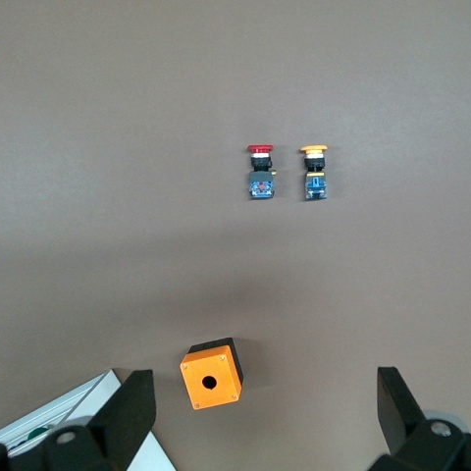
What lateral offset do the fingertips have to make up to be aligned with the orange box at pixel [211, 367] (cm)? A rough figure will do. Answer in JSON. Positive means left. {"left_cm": 10}
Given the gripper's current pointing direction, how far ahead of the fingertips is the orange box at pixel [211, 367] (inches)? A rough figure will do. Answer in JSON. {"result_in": 15}
